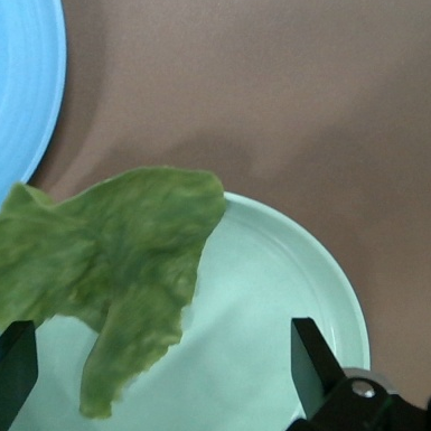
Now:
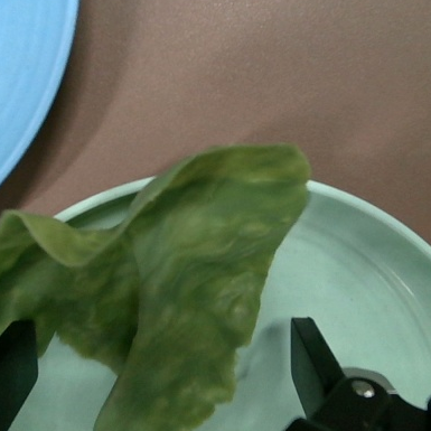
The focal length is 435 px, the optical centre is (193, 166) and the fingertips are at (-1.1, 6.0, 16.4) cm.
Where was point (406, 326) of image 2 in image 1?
[302, 288]
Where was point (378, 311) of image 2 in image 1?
[284, 279]
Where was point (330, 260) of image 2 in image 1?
[248, 243]
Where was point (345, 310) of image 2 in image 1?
[260, 278]
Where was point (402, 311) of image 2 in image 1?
[299, 278]
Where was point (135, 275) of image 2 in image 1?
[106, 263]
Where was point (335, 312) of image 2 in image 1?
[254, 280]
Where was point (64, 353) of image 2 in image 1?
[58, 318]
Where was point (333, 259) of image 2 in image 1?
[250, 242]
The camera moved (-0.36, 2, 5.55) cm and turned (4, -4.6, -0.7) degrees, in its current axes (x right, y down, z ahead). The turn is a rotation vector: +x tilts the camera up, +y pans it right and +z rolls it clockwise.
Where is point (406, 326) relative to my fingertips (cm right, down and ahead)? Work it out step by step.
Same point in image 1: (302, 288)
Lens distortion: small
With the camera's turn undone = (302, 288) rotated by (-4, 4.6, 0.7) degrees = (341, 327)
Shift in x = 341 - 406 = -65 px
Pixels from centre = 341 - 193 = 148 px
Depth = (focal length * move right - pixels from centre * move ahead) / shift = (435 * (-0.36) - 148 * 5.55) / (-65) = (-156.6 - 821.4) / (-65) = -978 / (-65) = 15.0 cm
Right of the camera: about 7.5 cm
Down from the camera: about 5.6 cm
From the fingertips = (right, down, depth) - fingertips = (7.5, 5.6, 15.0) - (-1.1, 6.0, 16.4) = (8.6, -0.4, -1.4) cm
Between the fingers? no
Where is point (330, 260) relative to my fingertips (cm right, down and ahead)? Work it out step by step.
Same point in image 1: (248, 243)
Lens distortion: small
With the camera's turn undone = (248, 243) rotated by (-4, 4.6, 0.7) degrees = (284, 277)
Shift in x = 284 - 330 = -46 px
Pixels from centre = 284 - 193 = 91 px
Depth = (focal length * move right - pixels from centre * move ahead) / shift = (435 * (-0.36) - 91 * 5.55) / (-46) = (-156.6 - 505.05) / (-46) = -661.65 / (-46) = 14.4 cm
Right of the camera = (x - centre x) * depth / focal length = (330 - 193) * 14.4 / 435 = 4.5 cm
Down from the camera = (y - centre y) * depth / focal length = (260 - 166) * 14.4 / 435 = 3.1 cm
From the fingertips = (right, down, depth) - fingertips = (4.5, 3.1, 14.4) - (-1.1, 6.0, 16.4) = (5.6, -2.9, -2.0) cm
Between the fingers? no
